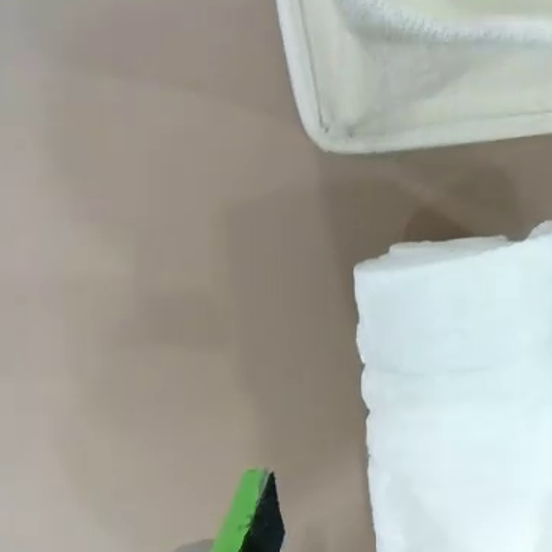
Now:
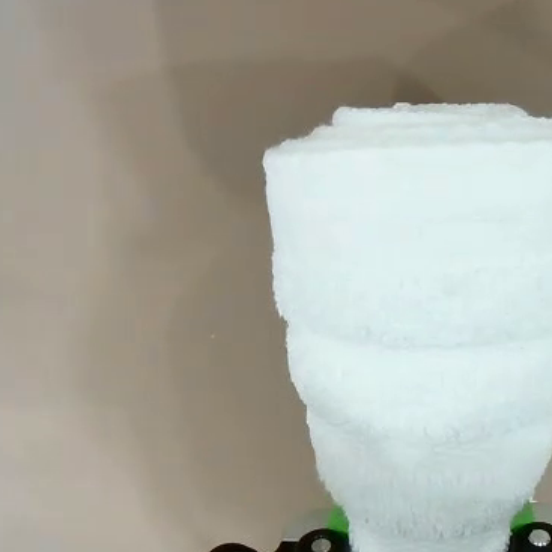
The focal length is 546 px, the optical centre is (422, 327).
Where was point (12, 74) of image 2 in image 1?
[204, 248]
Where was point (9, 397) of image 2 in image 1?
[172, 501]
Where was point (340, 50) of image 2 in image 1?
hidden
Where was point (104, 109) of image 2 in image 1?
[286, 288]
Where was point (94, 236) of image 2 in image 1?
[272, 381]
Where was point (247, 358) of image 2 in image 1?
hidden
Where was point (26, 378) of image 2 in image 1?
[193, 485]
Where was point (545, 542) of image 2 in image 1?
on the gripper
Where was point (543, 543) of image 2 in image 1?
on the gripper
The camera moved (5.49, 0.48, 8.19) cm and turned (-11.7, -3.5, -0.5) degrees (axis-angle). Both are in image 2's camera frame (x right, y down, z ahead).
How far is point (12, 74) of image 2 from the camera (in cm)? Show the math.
In image 1: (204, 248)
Lens distortion: too large to triangulate
Depth ≈ 12.7 cm
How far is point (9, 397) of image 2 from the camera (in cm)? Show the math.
In image 1: (172, 501)
Lens distortion: too large to triangulate
Depth ≈ 16.6 cm
